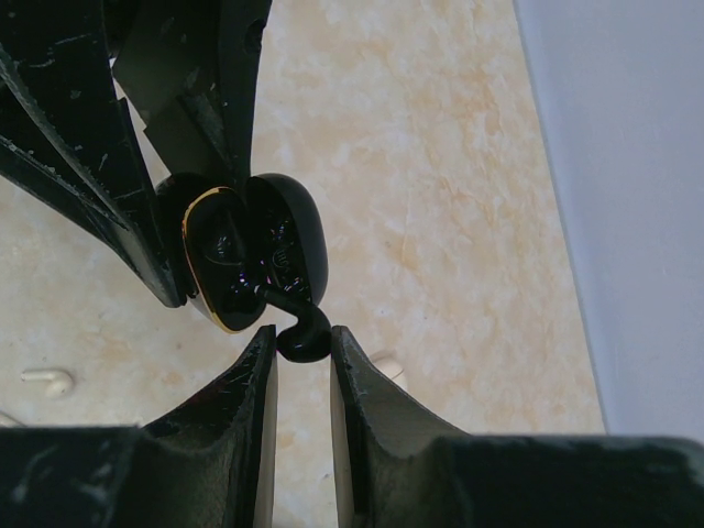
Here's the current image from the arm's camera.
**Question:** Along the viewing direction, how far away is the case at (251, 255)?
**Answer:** about 13.9 cm

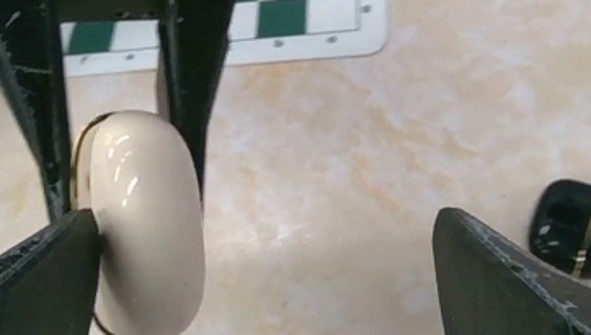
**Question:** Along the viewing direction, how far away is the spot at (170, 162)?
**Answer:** about 15.7 cm

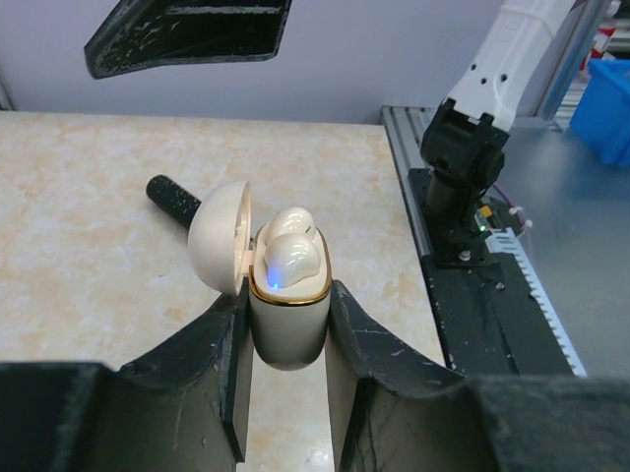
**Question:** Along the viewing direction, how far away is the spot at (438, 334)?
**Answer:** about 45.6 cm

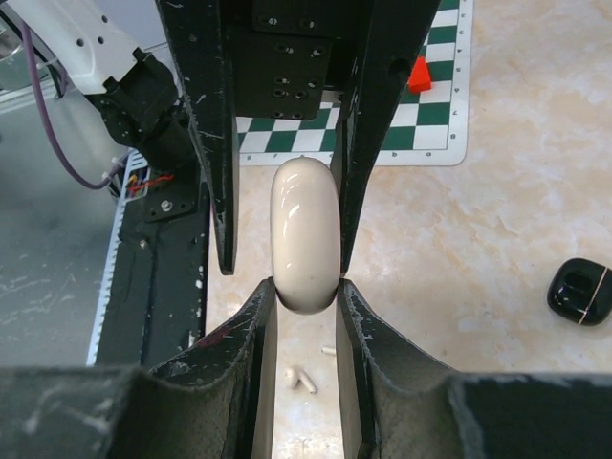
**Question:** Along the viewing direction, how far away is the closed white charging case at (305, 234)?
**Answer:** about 12.7 cm

